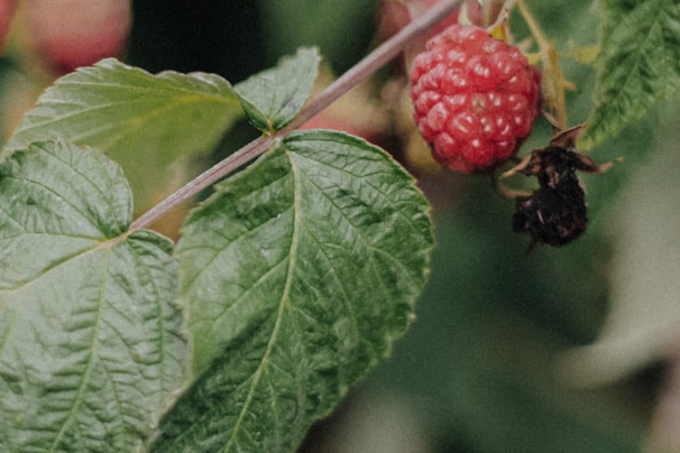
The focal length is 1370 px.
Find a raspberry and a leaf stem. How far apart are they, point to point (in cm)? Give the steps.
Raspberry: pixel (472, 98), depth ≈ 15.2 cm
Leaf stem: pixel (313, 105), depth ≈ 15.8 cm
Offset across the image ≈ 1.7 cm
Depth offset = 15.8 − 15.2 = 0.6 cm
Distance = √(offset across the image² + depth offset²) = √(1.7² + 0.6²) = 1.8 cm
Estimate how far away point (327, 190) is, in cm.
15.2
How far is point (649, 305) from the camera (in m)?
0.227
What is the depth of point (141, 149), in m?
0.170
